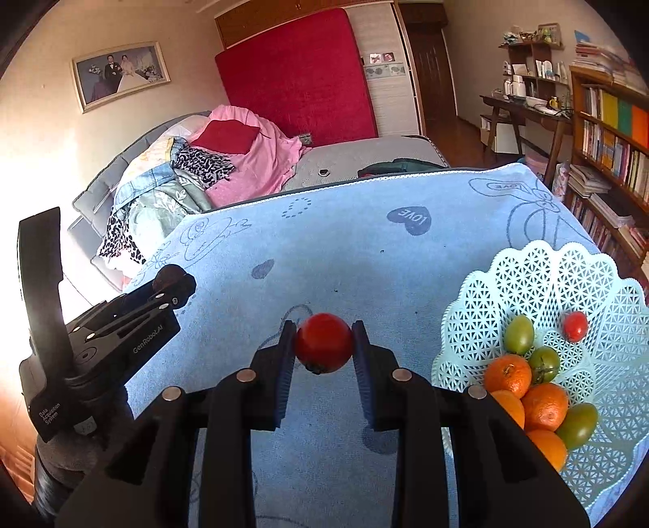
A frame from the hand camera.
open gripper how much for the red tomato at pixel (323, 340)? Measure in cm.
2.8 centimetres
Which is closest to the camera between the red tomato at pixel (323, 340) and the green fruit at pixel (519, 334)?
the red tomato
